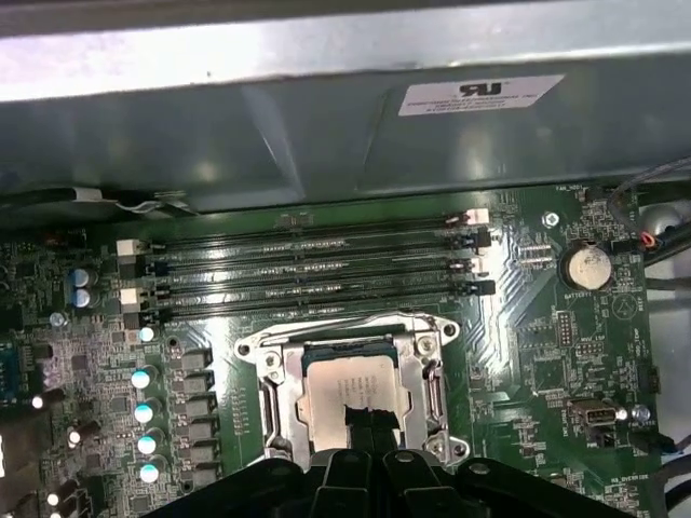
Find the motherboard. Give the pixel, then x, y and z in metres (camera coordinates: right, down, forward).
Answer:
(561,357), at (0.103, 0.044, 0.201)

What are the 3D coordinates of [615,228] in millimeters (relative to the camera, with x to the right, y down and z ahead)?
(130, -18, 202)

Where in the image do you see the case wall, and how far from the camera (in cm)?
[324, 118], 9.2 cm

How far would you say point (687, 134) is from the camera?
136 mm

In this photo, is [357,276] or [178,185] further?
[357,276]

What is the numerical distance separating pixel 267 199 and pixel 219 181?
0.113 feet

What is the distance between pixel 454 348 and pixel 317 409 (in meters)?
0.07

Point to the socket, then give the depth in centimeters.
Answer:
(351, 391), 19.0 centimeters

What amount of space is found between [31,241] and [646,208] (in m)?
0.30

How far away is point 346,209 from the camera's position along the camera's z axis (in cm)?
19.7

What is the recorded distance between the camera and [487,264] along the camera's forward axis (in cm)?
18.3

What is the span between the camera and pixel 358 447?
0.432ft

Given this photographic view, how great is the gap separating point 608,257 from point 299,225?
0.15 m

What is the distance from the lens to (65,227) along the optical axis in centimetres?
19.3

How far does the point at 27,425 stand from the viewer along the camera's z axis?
180 mm

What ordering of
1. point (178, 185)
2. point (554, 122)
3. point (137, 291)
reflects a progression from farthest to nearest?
1. point (137, 291)
2. point (178, 185)
3. point (554, 122)

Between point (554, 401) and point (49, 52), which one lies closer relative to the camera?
point (49, 52)

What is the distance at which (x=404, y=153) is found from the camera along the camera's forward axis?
13.0 cm

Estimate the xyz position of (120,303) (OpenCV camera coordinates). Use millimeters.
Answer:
(-103, 18, 195)

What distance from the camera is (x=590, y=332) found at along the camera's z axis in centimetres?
20.2
